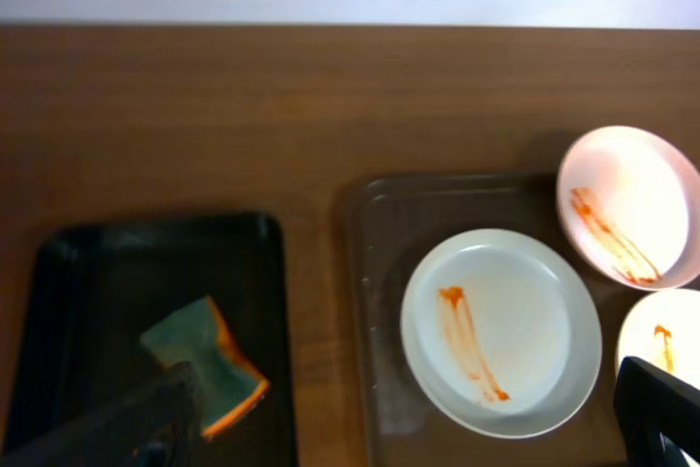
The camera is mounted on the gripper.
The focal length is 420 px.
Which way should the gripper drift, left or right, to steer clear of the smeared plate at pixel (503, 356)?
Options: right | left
left
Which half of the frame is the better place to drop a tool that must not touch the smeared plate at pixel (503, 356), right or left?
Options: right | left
left
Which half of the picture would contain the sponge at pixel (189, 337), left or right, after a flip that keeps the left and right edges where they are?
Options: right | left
left
